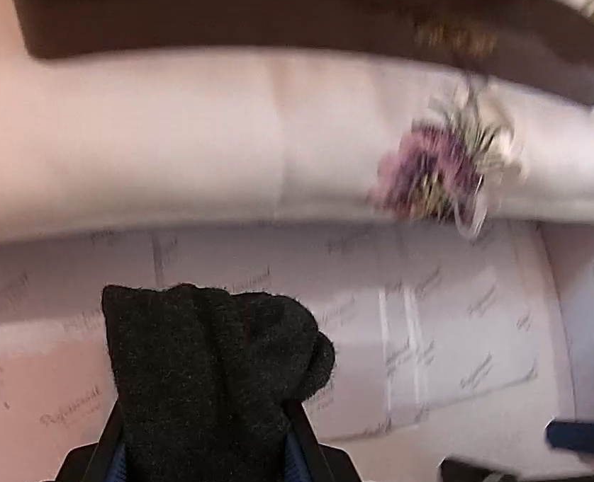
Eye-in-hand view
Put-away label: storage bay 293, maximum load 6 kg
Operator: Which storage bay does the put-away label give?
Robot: The label gives storage bay 293.
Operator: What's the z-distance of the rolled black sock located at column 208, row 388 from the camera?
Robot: Approximately 9.5 centimetres.
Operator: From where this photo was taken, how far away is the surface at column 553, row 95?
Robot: Approximately 16.6 centimetres.
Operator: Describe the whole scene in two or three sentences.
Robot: A gripper holds a black fabric item above a pale surface covered with paper printed with repeated script-like writing. Behind it lies a smooth cream or pale pink padded shape decorated with a purple and pink flower cluster. A dark brown object runs across the top of the view.
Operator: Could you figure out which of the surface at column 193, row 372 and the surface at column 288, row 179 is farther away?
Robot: The surface at column 288, row 179.
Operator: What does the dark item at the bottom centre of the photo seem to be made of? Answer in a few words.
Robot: Soft, fuzzy fabric
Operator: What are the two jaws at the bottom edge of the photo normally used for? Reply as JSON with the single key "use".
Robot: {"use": "gripping and holding objects"}
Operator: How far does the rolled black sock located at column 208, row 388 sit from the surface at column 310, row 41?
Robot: Approximately 9.9 centimetres.
